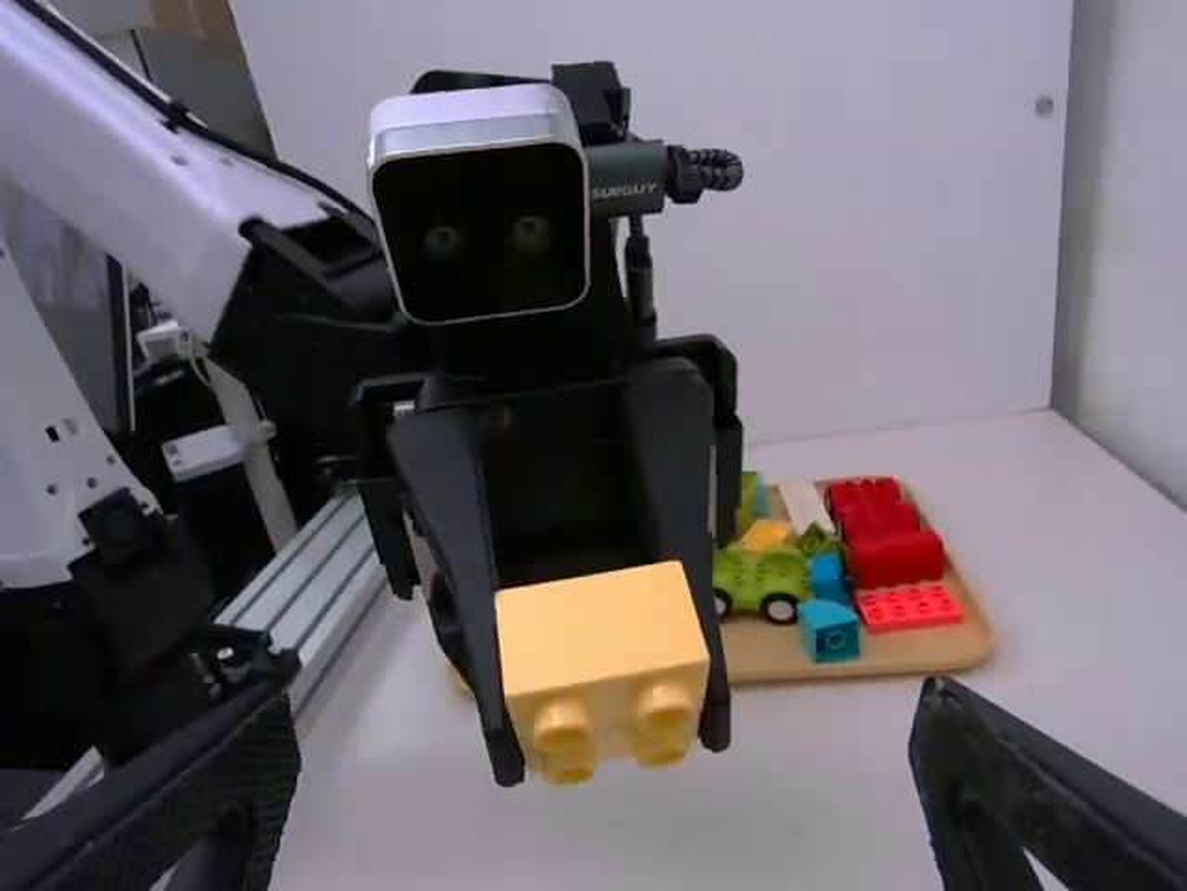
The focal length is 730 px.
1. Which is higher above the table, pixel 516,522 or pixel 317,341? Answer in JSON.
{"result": "pixel 317,341"}
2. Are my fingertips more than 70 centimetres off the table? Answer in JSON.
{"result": false}
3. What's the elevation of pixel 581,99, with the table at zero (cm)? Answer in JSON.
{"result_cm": 35.2}
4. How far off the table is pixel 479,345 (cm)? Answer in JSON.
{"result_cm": 30.1}
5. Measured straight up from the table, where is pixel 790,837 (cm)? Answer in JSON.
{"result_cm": 0.0}
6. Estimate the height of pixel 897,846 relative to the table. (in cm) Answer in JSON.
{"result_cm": 0.0}
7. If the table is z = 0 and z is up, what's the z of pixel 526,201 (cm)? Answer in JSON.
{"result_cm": 33.5}
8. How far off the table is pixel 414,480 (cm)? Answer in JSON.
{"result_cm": 28.6}
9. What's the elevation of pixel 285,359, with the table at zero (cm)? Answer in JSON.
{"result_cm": 29.3}
